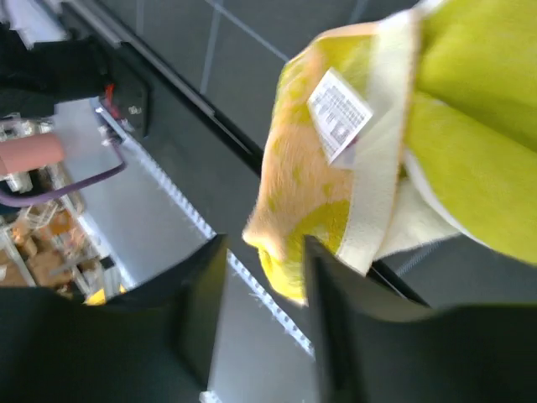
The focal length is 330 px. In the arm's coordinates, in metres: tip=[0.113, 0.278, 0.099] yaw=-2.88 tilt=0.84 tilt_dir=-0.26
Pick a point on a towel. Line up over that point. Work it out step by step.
Towel: pixel (445, 165)
Spot straight below the gripper: (301, 219)
Error right in the picture ~ 0.049 m
Error up in the picture ~ 0.033 m
Picture right, in the arm's axes = (cos(yaw), sin(yaw)) = (cos(-2.88), sin(-2.88)) = (-0.966, -0.259)
Picture up, in the arm's axes = (-sin(yaw), cos(yaw)) = (0.259, -0.966)
Move = error right * picture right + error up * picture up = 0.049 * (-0.966, -0.259) + 0.033 * (0.259, -0.966) = (-0.039, -0.045) m
Goal = tip + move = (0.113, 0.278) + (-0.039, -0.045) = (0.074, 0.233) m
Distance to move = sqrt((-0.039)**2 + (-0.045)**2) = 0.060 m
Lined up to begin with (within 0.02 m)? 0.060 >= 0.02, so no
